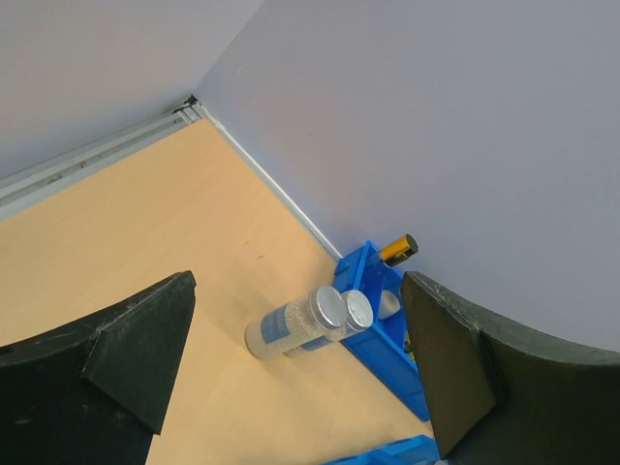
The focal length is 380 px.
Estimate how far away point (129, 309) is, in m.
0.105
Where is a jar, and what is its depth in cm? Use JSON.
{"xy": [315, 314], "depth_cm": 46.9}
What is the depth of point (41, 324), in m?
0.376
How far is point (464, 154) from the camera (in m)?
0.662
